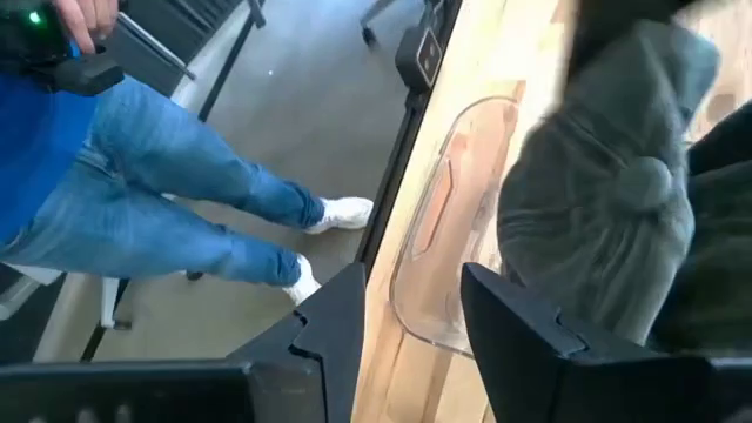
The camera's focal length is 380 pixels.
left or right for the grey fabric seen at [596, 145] Right
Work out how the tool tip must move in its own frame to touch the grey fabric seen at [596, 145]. 8.3 centimeters right, 2.5 centimeters up and 6.8 centimeters forward
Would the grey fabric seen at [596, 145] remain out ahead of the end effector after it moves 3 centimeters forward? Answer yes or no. Yes
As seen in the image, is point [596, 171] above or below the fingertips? Above
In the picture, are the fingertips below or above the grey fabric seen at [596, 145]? Below
